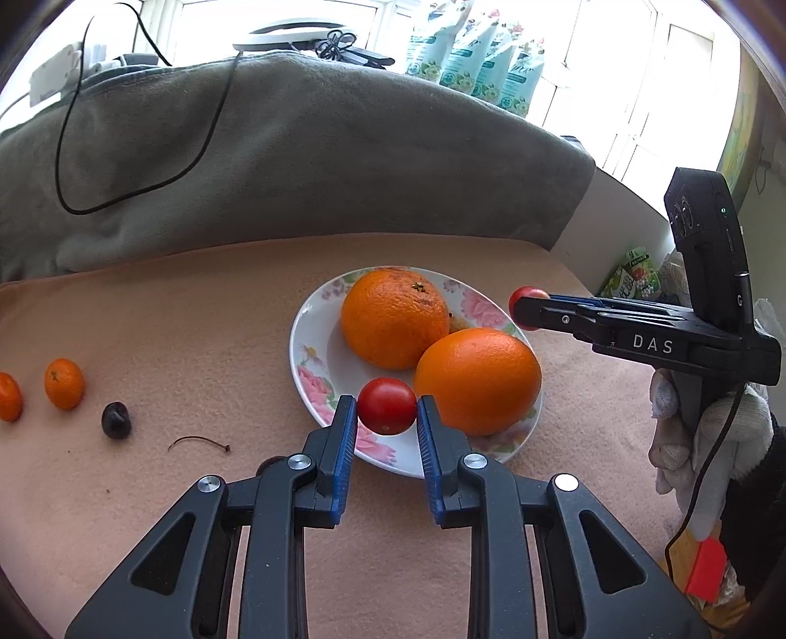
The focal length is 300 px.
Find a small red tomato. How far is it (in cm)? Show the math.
Position in the image: (386, 400)
Edge pixels: (386, 377), (386, 434)
Apparent size = 434 - 377 = 57 px
True size: about 2.3 cm
Depth = focal length * true size / apparent size = 300 * 2.3 / 57 = 12.1 cm
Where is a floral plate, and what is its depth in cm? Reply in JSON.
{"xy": [325, 371], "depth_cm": 18.5}
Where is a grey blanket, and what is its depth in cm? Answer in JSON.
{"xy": [318, 147], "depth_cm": 21.5}
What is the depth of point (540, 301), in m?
0.170
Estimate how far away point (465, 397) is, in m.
0.151
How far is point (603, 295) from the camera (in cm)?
66.3
